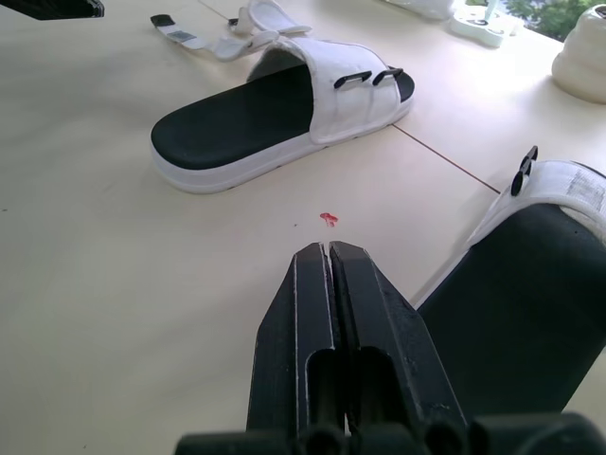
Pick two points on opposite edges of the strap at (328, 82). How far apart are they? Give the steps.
Real size ~ 9.9 cm
Edges: (281, 36), (376, 128)
Apparent size = sqrt((376 - 281)**2 + (128 - 36)**2) = 132 px
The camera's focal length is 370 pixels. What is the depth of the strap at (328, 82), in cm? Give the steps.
Depth = focal length * real size / apparent size = 370 * 9.9 / 132 = 27.8 cm
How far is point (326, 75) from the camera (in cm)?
24.9
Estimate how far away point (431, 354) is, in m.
0.062
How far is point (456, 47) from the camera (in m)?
0.447
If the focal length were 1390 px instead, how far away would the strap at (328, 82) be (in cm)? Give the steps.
Depth = focal length * real size / apparent size = 1390 * 9.9 / 132 = 104.2 cm
